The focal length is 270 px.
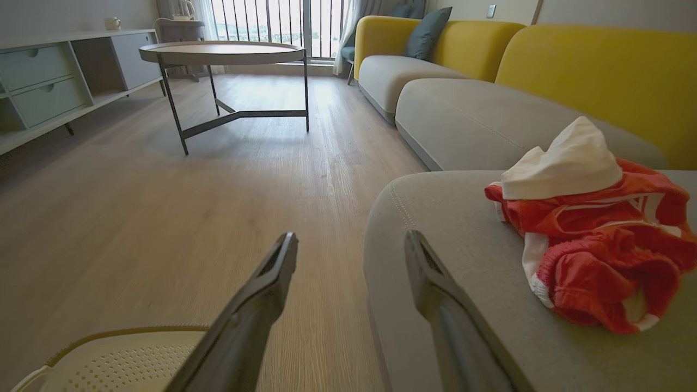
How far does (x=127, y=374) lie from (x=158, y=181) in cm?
89.6

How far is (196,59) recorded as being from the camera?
109.4cm

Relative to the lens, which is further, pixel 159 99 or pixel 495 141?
pixel 159 99

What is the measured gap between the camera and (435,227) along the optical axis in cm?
36.2

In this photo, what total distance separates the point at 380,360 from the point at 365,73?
225.2cm

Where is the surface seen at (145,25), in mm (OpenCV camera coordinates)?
(-1865, -1554, 2395)

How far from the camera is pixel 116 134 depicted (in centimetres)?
154.7

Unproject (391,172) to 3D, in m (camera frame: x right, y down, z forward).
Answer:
(0.203, -0.102, 1.256)

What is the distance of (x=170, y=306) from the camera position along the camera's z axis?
2.113 feet

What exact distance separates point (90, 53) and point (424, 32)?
7.658ft

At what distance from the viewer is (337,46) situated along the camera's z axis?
341.4 cm

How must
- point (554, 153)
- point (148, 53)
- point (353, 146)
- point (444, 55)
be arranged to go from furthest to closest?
point (444, 55)
point (353, 146)
point (148, 53)
point (554, 153)

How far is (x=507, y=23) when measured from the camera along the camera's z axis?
157.5 centimetres

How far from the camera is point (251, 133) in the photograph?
162.1cm

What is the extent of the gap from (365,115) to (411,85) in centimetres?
58.5

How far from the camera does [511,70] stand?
1455 millimetres

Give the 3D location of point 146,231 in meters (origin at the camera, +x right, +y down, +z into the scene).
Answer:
(-0.657, 0.120, 0.868)

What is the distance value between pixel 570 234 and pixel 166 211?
111.2cm

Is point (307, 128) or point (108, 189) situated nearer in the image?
point (108, 189)

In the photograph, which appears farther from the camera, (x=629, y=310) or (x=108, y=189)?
(x=108, y=189)

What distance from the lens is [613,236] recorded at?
9.11 inches

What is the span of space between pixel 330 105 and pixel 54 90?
1608mm

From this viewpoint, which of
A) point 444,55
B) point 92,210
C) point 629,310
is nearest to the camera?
point 629,310
